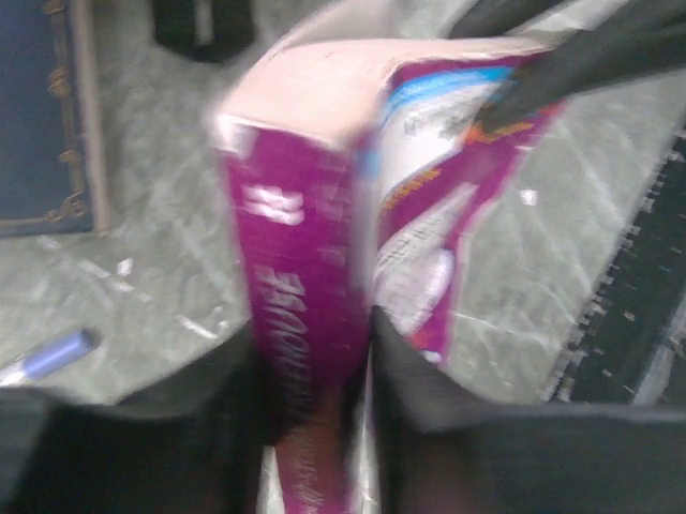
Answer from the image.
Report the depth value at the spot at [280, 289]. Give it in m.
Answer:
approximately 0.084 m
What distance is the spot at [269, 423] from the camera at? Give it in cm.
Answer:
approximately 11.7 cm
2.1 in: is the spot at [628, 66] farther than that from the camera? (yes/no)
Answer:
yes
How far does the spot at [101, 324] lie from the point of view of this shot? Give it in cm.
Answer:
approximately 24.3 cm
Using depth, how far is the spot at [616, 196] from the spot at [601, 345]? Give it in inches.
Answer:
approximately 3.9 in
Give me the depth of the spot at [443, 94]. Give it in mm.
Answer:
approximately 104 mm
